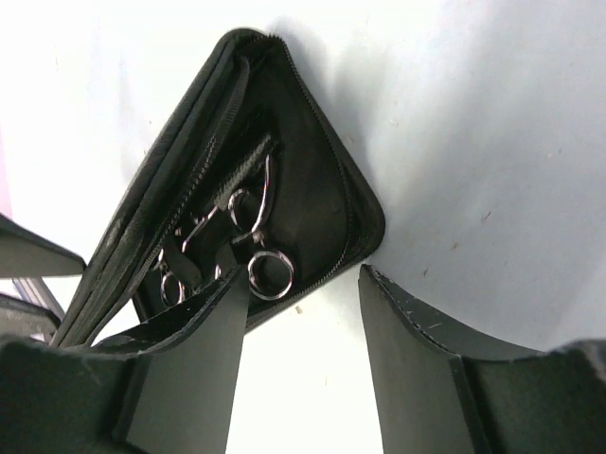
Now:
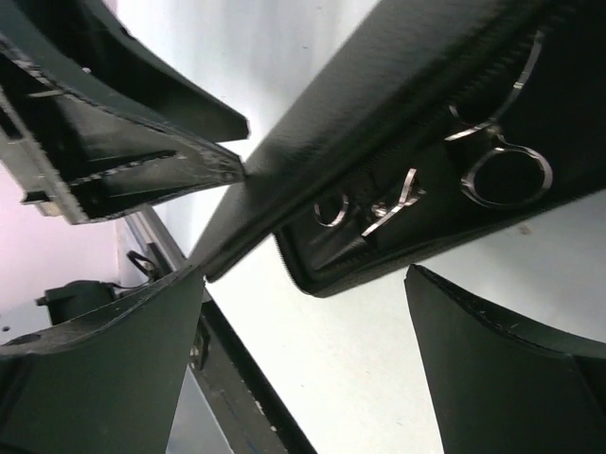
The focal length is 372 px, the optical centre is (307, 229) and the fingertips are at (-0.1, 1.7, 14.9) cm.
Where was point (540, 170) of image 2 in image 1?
[288, 270]
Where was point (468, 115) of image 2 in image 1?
[243, 224]
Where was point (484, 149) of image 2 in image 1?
[254, 252]
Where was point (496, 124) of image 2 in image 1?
[259, 231]
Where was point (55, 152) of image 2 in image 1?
out of view
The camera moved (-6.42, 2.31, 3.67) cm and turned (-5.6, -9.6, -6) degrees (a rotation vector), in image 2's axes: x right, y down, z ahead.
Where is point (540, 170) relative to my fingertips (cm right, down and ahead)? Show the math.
Same point in image 1: (288, 270)
Lens distortion: small
With the camera's turn undone = (288, 270) rotated by (5.6, 9.6, 6) degrees = (348, 235)
Disparity in x = 348 − 540 = -192 px
Pixels from centre = 348 − 307 = 41 px
Depth = (focal length × move right − pixels from centre × move ahead) ÷ disparity = (372 × (-6.42) − 41 × 3.67) ÷ (-192) = (-2388.24 − 150.47) ÷ (-192) = -2538.71 ÷ (-192) = 13.2 cm
Right of the camera = (x − centre x) × depth ÷ focal length = (540 − 307) × 13.2 ÷ 372 = 8.3 cm
Down from the camera = (y − centre y) × depth ÷ focal length = (170 − 229) × 13.2 ÷ 372 = -2.1 cm
Offset = (right, down, depth) − fingertips = (8.3, -2.1, 13.2) − (-0.1, 1.7, 14.9) = (8.4, -3.8, -1.7) cm
Between the fingers? no
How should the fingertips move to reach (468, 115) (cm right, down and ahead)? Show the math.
Same point in image 1: (243, 224)
Lens distortion: small
With the camera's turn undone = (243, 224) rotated by (5.6, 9.6, 6) degrees = (308, 184)
Disparity in x = 308 − 468 = -160 px
Pixels from centre = 308 − 307 = 1 px
Depth = (focal length × move right − pixels from centre × move ahead) ÷ disparity = (372 × (-6.42) − 1 × 3.67) ÷ (-160) = (-2388.24 − 3.67) ÷ (-160) = -2391.91 ÷ (-160) = 14.9 cm
Right of the camera = (x − centre x) × depth ÷ focal length = (468 − 307) × 14.9 ÷ 372 = 6.4 cm
Down from the camera = (y − centre y) × depth ÷ focal length = (115 − 229) × 14.9 ÷ 372 = -4.6 cm
Offset = (right, down, depth) − fingertips = (6.4, -4.6, 14.9) − (-0.1, 1.7, 14.9) = (6.5, -6.3, 0.0) cm
Between the fingers? no
